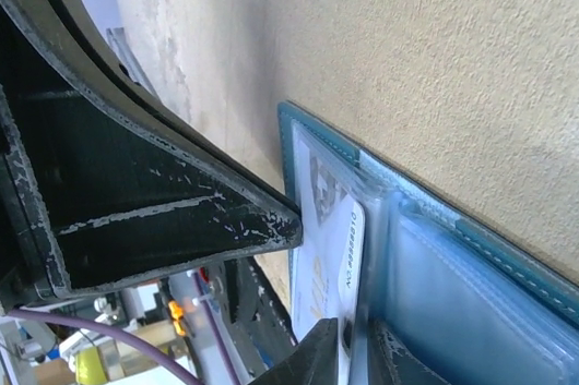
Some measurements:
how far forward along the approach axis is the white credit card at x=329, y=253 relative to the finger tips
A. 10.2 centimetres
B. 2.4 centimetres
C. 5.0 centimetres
B. 2.4 centimetres
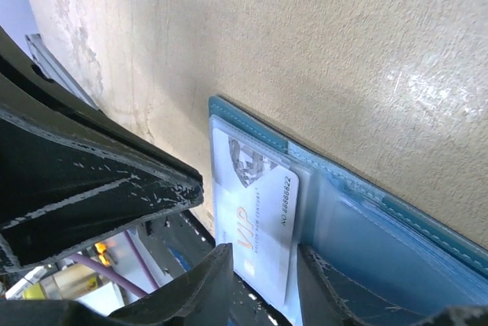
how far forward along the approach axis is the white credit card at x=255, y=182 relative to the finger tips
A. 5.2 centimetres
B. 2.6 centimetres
B. 2.6 centimetres
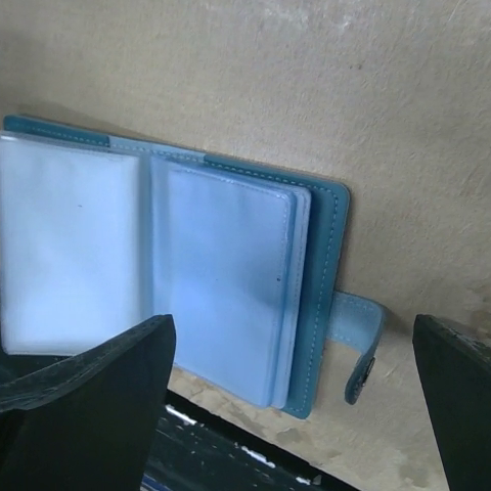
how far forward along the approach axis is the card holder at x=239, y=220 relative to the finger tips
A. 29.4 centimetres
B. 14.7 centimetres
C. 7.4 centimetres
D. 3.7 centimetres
D. 3.7 centimetres
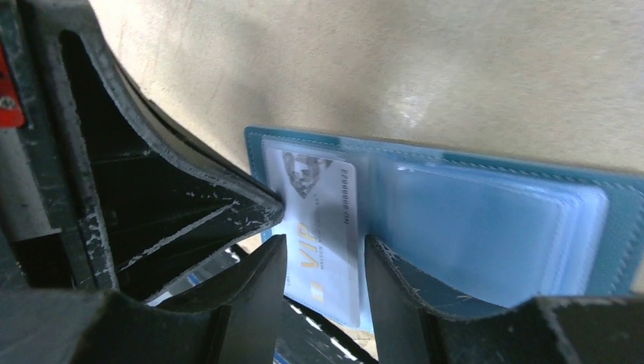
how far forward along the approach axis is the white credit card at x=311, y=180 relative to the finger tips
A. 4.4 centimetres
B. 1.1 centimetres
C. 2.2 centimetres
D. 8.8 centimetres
C. 2.2 centimetres
